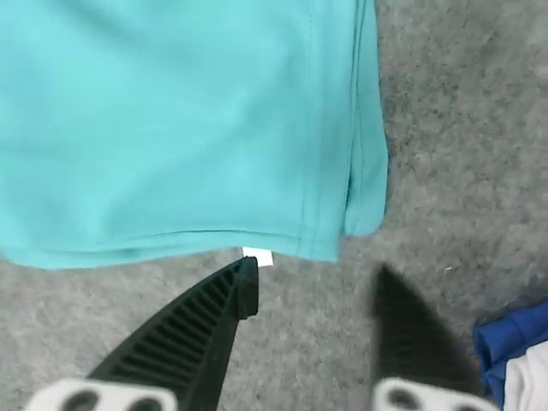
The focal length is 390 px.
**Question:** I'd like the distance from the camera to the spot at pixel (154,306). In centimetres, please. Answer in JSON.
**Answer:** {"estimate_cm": 19.9}

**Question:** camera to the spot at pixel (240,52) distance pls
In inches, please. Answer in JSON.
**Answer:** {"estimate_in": 6.8}

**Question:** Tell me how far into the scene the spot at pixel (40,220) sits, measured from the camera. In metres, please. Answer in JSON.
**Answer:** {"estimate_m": 0.186}

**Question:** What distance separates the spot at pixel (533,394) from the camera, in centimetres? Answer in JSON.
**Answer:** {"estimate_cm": 17.4}

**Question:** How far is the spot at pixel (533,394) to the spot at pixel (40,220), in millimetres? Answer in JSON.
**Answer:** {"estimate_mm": 242}

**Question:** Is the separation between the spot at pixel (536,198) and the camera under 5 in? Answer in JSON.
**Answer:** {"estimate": false}

